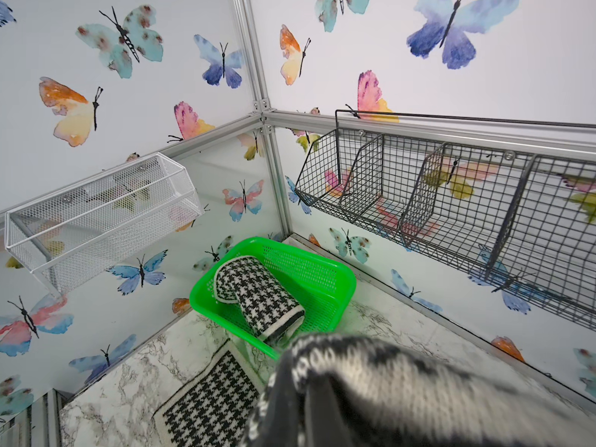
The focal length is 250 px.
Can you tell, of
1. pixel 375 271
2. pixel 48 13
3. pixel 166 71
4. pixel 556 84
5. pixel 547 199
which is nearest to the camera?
pixel 556 84

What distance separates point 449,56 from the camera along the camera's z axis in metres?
0.382

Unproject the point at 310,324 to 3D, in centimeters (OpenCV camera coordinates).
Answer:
(3.1, 23.1, 62.3)

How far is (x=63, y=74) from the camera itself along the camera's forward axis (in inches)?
17.96

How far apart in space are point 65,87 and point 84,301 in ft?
1.410

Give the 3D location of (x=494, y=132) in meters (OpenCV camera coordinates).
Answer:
(0.285, -0.124, 0.371)

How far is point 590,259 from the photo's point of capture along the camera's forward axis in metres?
0.367

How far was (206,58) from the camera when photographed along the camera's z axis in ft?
1.985

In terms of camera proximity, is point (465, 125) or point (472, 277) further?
point (472, 277)

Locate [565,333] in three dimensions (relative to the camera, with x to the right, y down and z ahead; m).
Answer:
(0.460, 0.177, 0.445)

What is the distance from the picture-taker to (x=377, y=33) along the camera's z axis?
1.435 ft

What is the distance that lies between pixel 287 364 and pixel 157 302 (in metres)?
0.759

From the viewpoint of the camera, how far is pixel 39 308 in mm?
529

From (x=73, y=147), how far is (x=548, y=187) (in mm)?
816

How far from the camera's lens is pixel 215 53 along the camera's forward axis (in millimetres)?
613

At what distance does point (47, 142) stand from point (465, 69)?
729 millimetres

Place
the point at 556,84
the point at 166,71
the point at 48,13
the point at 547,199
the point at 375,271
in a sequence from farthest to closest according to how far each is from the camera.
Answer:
the point at 375,271
the point at 166,71
the point at 48,13
the point at 547,199
the point at 556,84

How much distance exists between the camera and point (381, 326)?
1.975ft

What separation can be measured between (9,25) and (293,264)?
0.689 m

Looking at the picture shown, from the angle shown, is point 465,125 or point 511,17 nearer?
point 511,17

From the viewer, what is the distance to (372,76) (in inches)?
18.80

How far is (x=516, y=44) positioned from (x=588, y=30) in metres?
0.062

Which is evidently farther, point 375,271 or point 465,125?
point 375,271
